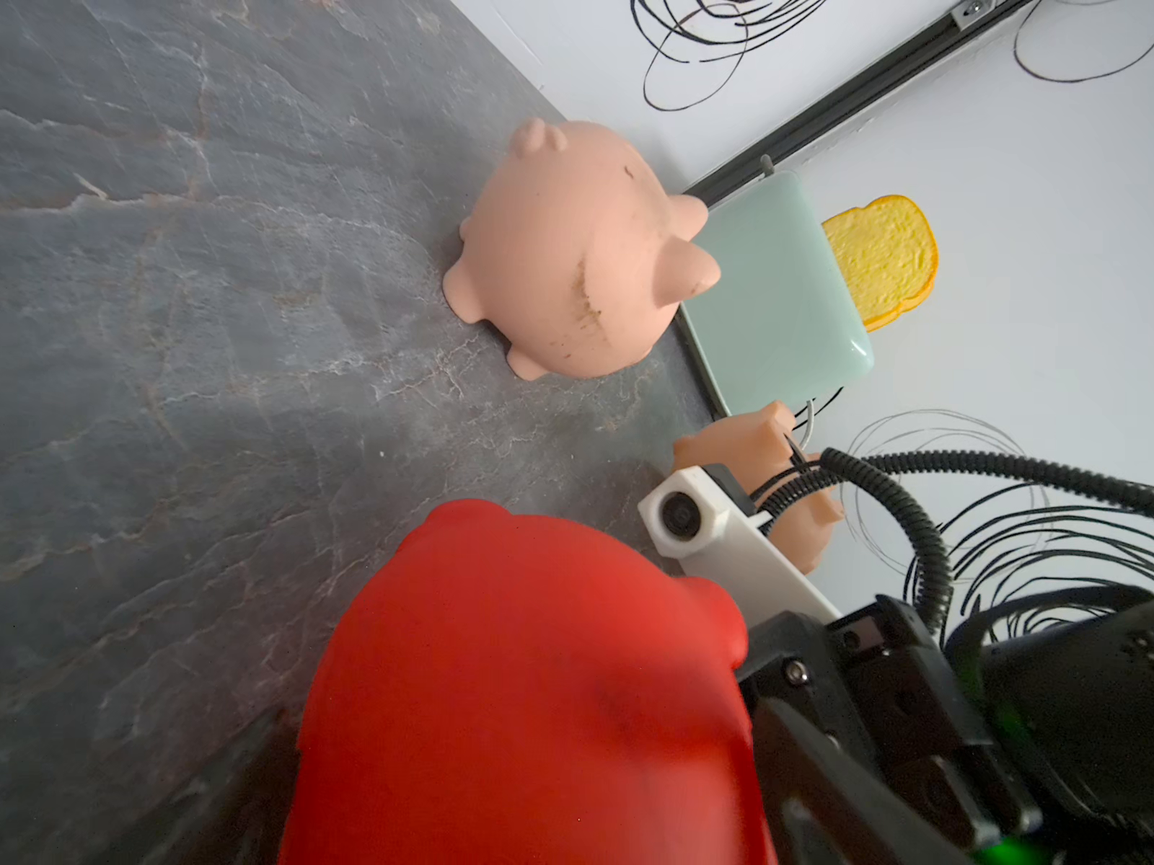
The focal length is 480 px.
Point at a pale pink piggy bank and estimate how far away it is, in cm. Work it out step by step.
Location: (580, 265)
Opposite edges: (485, 188), (663, 331)
Span in the image = √((663 − 485)² + (331 − 188)²) = 228 px
Real span ≈ 10.5 cm
Distance from the camera = focal length × real span / span in the image = 480 × 10.5 / 228 = 22.1 cm
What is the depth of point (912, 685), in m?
0.15
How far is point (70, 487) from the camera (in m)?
0.11
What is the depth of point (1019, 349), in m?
0.56
